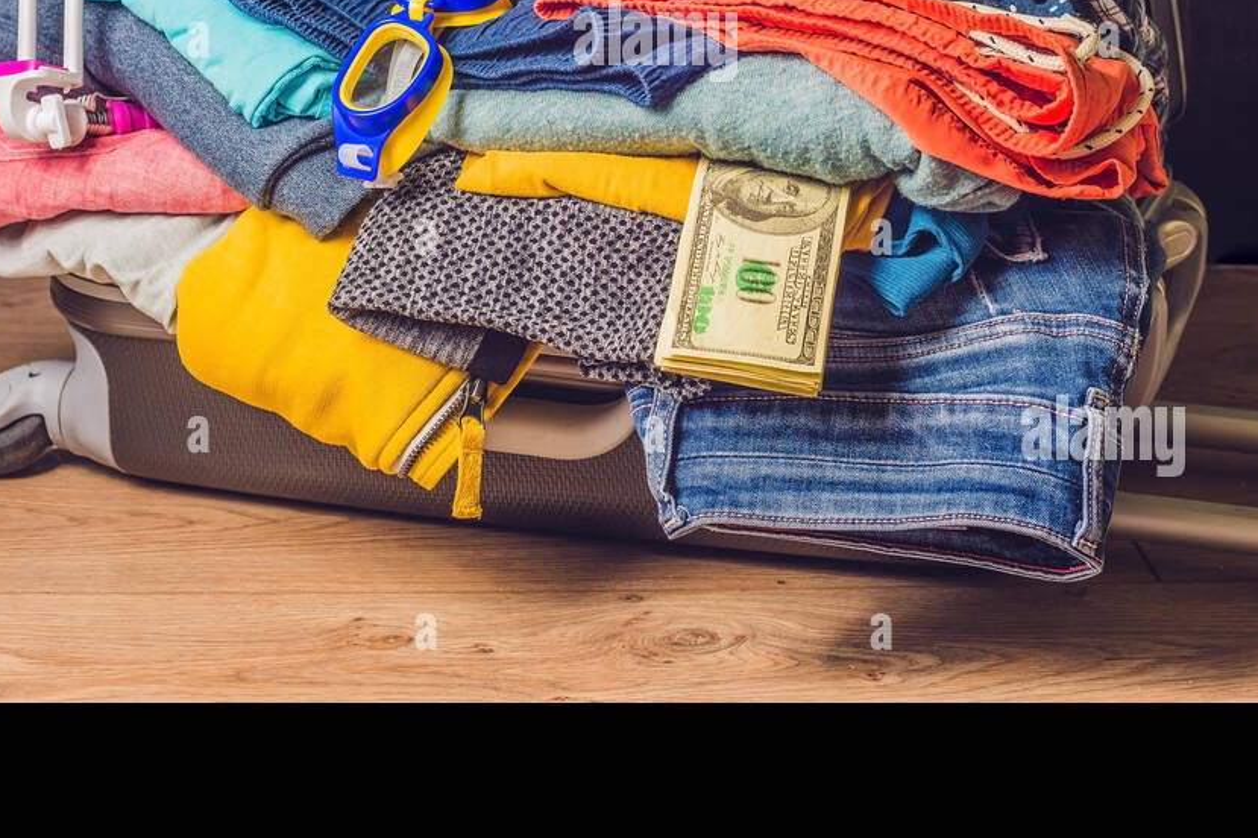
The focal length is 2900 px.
What's the range from the camera to the 100 dollar bill @ (x=754, y=280)?
=> About 4.0 feet.
depth of the surface at (x=364, y=548)
=> About 4.5 feet.
Could you estimate how far the stack of folded clothes @ (x=584, y=160) is from the camera?
=> About 4.2 feet.
Say the depth of the surface at (x=676, y=278).
=> About 4.1 feet.
How far is the 100 dollar bill @ (x=754, y=280) located from the stack of folded clothes @ (x=584, y=160)?
=> About 0.3 feet.
How far off is the surface at (x=443, y=305) from whoever took this picture?
=> About 4.1 feet.
